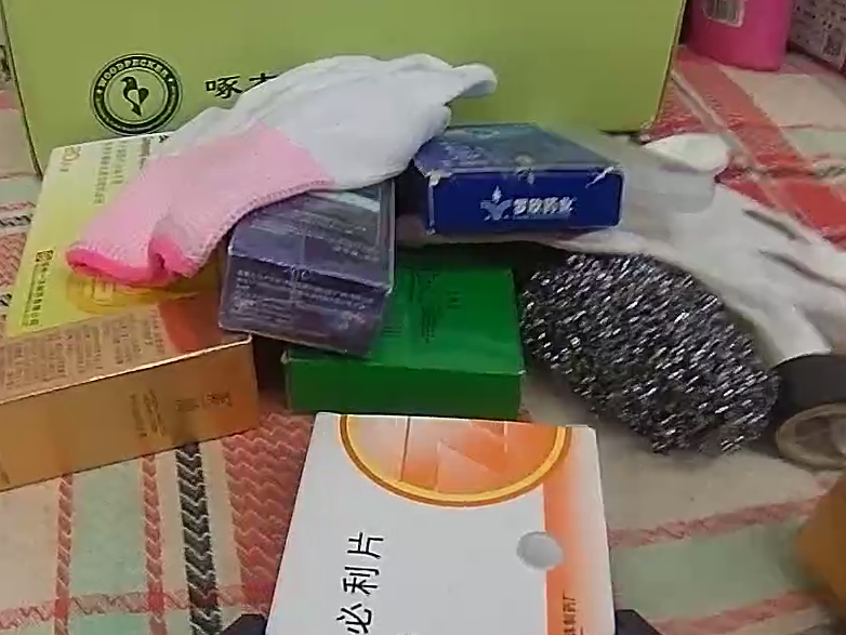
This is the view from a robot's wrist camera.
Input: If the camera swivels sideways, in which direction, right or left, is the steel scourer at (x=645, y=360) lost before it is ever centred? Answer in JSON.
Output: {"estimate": "left"}
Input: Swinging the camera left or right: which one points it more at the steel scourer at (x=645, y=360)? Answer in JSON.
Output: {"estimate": "right"}
